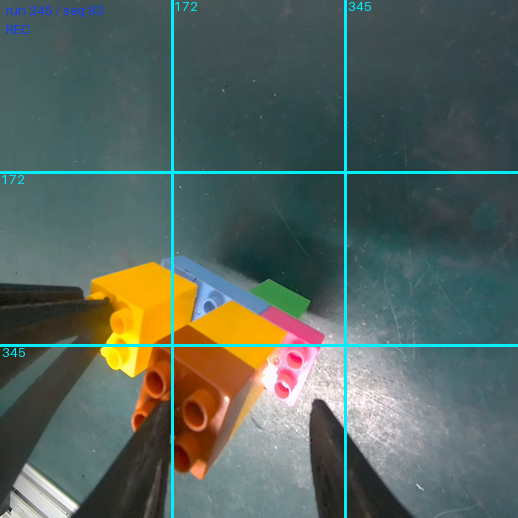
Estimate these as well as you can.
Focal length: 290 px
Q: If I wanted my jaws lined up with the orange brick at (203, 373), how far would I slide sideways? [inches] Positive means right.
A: -0.4
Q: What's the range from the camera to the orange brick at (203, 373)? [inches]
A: 3.4
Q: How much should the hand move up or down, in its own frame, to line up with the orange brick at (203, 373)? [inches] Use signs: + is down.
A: -0.8
